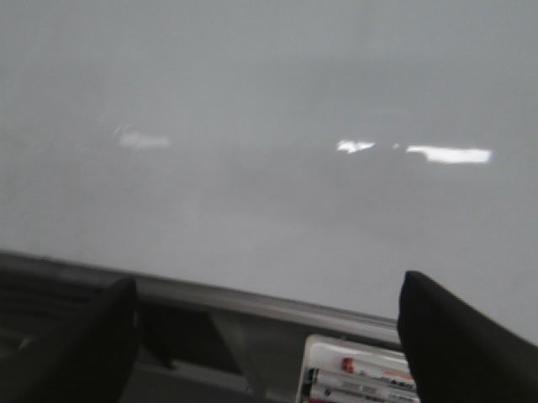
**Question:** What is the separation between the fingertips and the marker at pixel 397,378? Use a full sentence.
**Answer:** The gap from the gripper tips to the marker at pixel 397,378 is around 9.6 inches.

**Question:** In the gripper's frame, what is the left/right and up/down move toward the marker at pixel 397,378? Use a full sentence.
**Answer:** The in-plane displacement from the gripper axis to the marker at pixel 397,378 amounts to 3.8 inches right and 6.7 inches down.

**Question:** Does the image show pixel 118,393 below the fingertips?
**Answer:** Yes.

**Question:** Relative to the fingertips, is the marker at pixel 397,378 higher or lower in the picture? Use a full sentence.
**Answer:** In the picture, the marker at pixel 397,378 appears lower than the fingertips.

